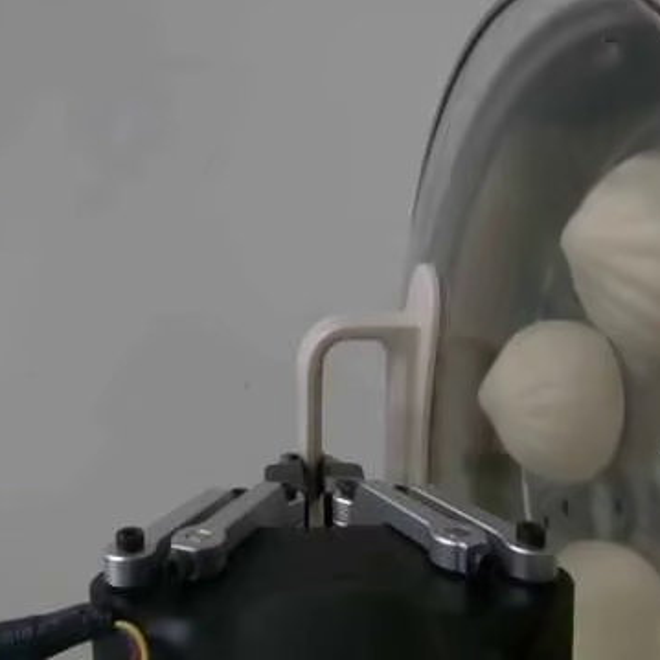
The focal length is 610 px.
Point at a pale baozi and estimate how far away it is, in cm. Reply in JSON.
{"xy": [550, 392], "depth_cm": 27.3}
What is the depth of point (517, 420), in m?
0.28
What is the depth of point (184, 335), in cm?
55.0
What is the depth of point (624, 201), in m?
0.22
